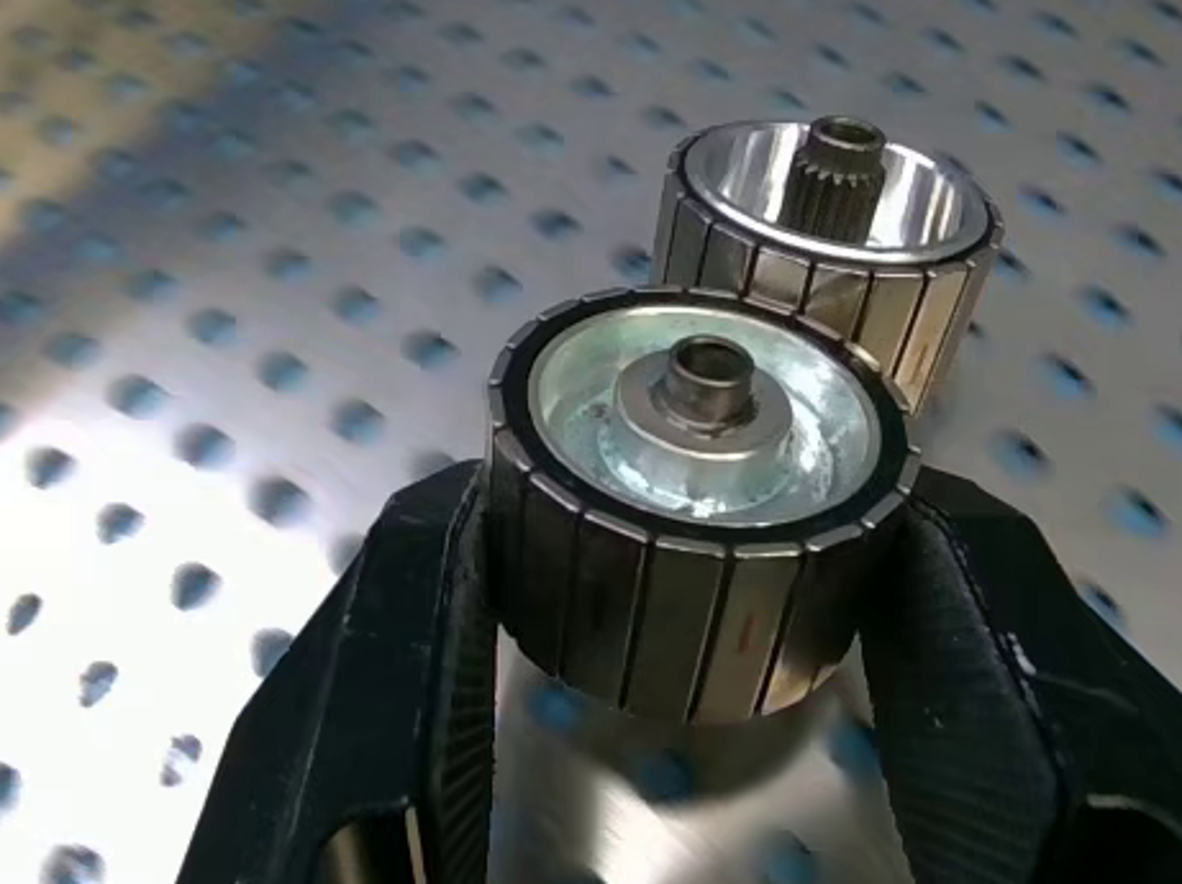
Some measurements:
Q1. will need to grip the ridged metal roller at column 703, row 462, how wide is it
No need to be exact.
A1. 3 cm

